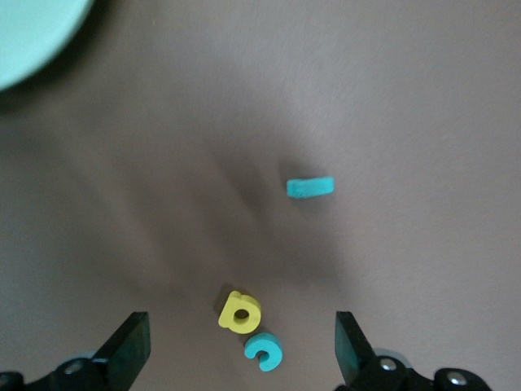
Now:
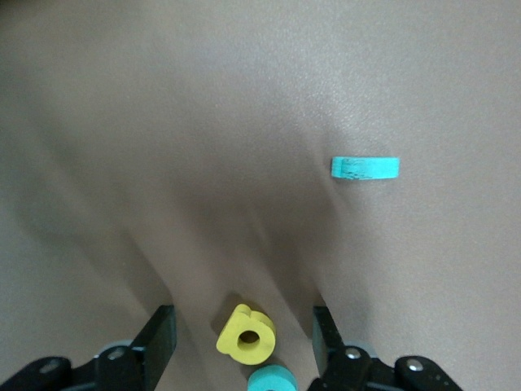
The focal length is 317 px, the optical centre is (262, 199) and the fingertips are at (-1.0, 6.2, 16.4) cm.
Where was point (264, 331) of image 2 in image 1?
[252, 309]
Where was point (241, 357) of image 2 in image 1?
[237, 328]
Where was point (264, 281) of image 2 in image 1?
[249, 273]
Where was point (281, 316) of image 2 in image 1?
[264, 296]
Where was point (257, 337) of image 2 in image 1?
[247, 313]
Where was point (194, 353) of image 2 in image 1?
[202, 328]
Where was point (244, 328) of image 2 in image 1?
[237, 308]
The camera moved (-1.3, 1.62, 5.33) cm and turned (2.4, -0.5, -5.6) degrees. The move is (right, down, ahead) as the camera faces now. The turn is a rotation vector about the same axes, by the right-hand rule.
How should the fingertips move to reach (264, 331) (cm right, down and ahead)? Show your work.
Same point in image 1: (252, 309)
Lens distortion: small
With the camera's turn undone = (252, 309) rotated by (-2.4, 0.5, 5.6) degrees = (243, 323)
Disparity in x = 243 - 264 = -21 px
Pixels from centre = 243 - 262 = -19 px
Depth = (focal length * move right - pixels from centre * move ahead) / disparity = (317 * (-1.3) - (-19) * 5.33) / (-21) = (-412.1 - (-101.27)) / (-21) = -310.83 / (-21) = 14.8 cm
Right of the camera = (x - centre x) * depth / focal length = (264 - 262) * 14.8 / 317 = 0.1 cm
Down from the camera = (y - centre y) * depth / focal length = (331 - 199) * 14.8 / 317 = 6.2 cm
Offset = (right, down, depth) - fingertips = (0.1, 6.2, 14.8) - (-1.0, 6.2, 16.4) = (1.1, 0.0, -1.6) cm
Would the fingertips close on that exact spot? yes
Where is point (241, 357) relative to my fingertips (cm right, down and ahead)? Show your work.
Same point in image 1: (237, 328)
Lens distortion: small
With the camera's turn undone = (237, 328) rotated by (-2.4, 0.5, 5.6) degrees = (226, 341)
Disparity in y = 341 - 357 = -16 px
Pixels from centre = 341 - 199 = 142 px
Depth = (focal length * move down - pixels from centre * move ahead) / disparity = (317 * 1.62 - 142 * 5.33) / (-16) = (513.54 - 756.86) / (-16) = -243.32 / (-16) = 15.2 cm
Right of the camera = (x - centre x) * depth / focal length = (241 - 262) * 15.2 / 317 = -1.0 cm
Down from the camera = (y - centre y) * depth / focal length = (357 - 199) * 15.2 / 317 = 7.6 cm
Offset = (right, down, depth) - fingertips = (-1.0, 7.6, 15.2) - (-1.0, 6.2, 16.4) = (0.0, 1.4, -1.2) cm
Would the fingertips close on that exact spot? maybe
